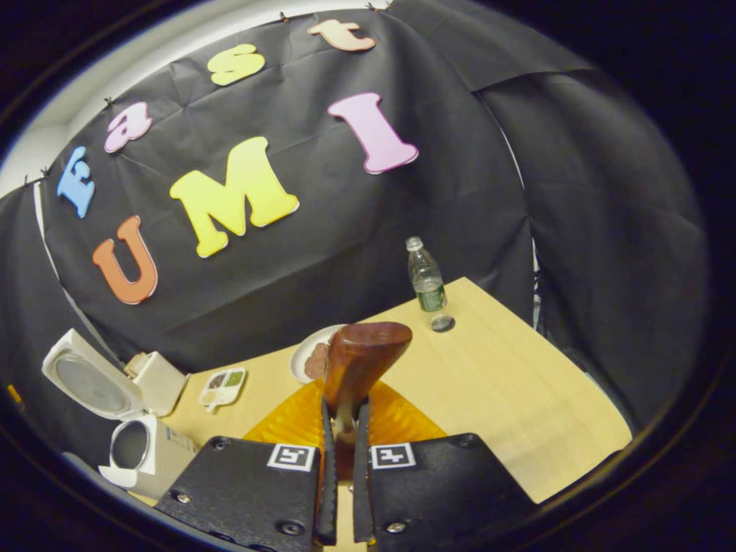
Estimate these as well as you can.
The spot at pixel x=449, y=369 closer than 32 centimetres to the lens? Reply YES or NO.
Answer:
NO.
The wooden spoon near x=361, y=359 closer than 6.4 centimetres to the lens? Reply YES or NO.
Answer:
NO.
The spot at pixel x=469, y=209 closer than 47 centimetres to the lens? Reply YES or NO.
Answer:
NO.
